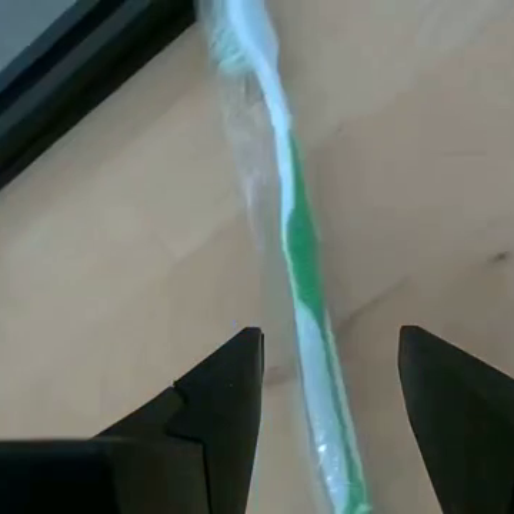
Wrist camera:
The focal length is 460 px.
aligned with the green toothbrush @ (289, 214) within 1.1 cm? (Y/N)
N

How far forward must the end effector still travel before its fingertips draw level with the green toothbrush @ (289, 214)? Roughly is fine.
about 0.04 m

